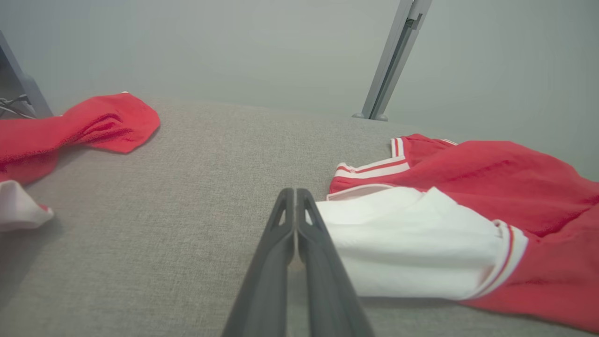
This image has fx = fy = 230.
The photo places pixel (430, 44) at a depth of five hundred sixty-four millimetres.
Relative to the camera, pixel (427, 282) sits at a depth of one hundred twenty-four millimetres.
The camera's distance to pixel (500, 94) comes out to six hundred thirty-seven millimetres.
